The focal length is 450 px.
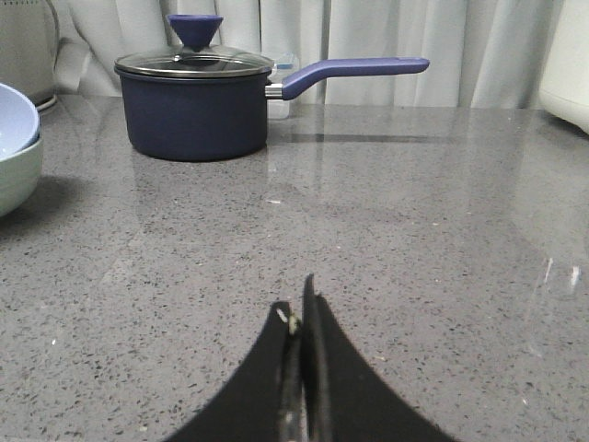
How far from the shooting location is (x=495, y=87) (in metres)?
0.713

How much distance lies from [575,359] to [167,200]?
0.304m

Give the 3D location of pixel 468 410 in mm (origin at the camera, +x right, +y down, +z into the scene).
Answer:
(76, 86, 197)

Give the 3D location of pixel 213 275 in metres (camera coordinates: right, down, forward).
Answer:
(-0.049, 0.041, 0.284)

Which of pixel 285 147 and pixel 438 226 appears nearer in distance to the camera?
pixel 438 226

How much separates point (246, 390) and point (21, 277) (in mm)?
257

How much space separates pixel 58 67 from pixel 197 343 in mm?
686

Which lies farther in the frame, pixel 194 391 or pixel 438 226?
pixel 438 226

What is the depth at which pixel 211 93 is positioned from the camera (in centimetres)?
44.0

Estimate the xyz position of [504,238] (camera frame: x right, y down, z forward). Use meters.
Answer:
(0.158, 0.021, 0.338)

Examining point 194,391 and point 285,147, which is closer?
point 194,391

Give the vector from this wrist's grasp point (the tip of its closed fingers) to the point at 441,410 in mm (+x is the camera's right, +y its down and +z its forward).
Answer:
(61, 54, 80)

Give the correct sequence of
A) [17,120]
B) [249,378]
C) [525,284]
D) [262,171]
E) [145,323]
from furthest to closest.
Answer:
[262,171] → [17,120] → [525,284] → [145,323] → [249,378]

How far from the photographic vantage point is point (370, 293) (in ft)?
0.892

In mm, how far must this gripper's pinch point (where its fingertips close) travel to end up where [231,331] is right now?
130

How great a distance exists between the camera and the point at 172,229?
13.29 inches

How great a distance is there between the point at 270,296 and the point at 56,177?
274 mm

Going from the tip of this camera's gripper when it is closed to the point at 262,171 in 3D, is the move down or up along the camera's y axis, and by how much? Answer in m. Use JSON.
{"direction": "up", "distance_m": 0.070}

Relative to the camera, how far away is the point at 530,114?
2.334ft

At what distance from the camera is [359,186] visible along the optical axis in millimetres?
424

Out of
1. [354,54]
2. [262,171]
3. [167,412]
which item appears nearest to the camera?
[167,412]

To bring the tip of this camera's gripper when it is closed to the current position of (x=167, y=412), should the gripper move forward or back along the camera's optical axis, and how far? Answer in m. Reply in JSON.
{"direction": "forward", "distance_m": 0.075}

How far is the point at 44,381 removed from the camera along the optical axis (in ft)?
0.675

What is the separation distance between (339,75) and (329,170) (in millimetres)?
109

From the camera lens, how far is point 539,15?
26.30 inches

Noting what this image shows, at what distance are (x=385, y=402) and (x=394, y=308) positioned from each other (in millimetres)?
196

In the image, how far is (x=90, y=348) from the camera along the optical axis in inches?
8.86
